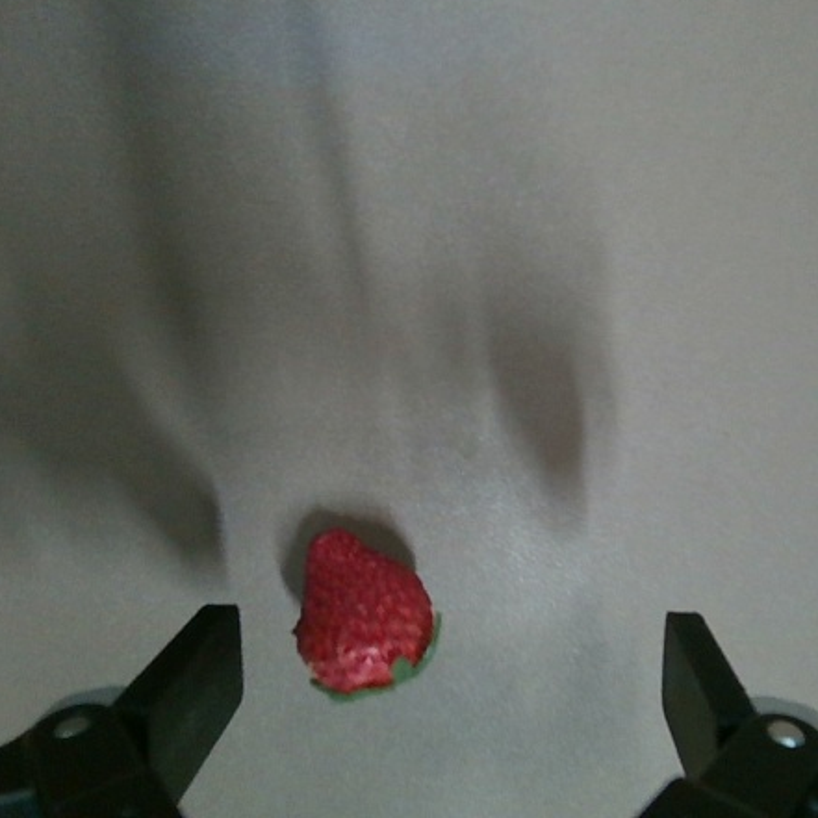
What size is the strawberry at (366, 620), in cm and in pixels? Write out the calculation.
Physical span ≈ 2.9 cm
Edges: (354, 693), (378, 554)
Apparent span = √((378 - 354)² + (693 - 554)²) = 141 px
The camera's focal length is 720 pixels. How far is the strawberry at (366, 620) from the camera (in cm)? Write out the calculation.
Depth = focal length · physical span / apparent span = 720 · 2.9 / 141 = 14.8 cm
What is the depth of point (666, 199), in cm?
16.1
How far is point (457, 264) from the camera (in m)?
0.156
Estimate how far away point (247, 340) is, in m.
0.151
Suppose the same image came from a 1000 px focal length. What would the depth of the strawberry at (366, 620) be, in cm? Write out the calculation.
Depth = focal length · physical span / apparent span = 1000 · 2.9 / 141 = 20.6 cm
